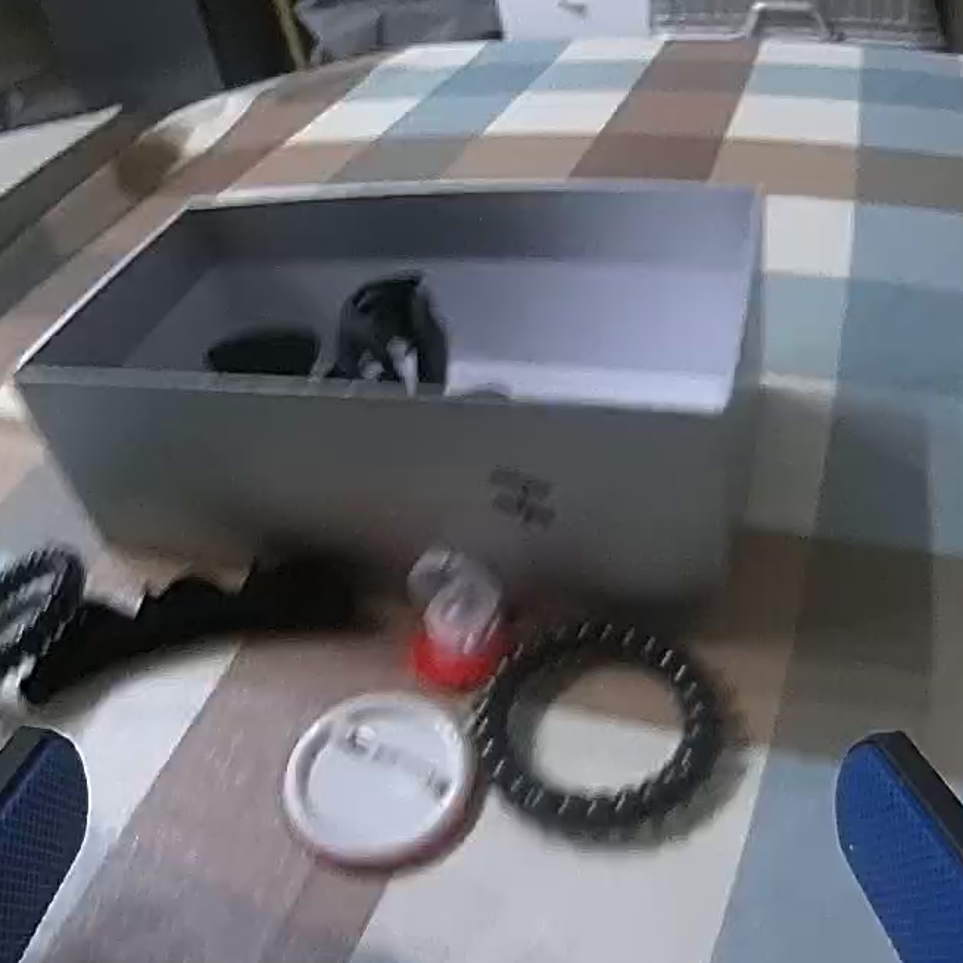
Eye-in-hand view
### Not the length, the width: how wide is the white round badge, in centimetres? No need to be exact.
4 centimeters.

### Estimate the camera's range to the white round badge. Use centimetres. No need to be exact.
18 centimeters.

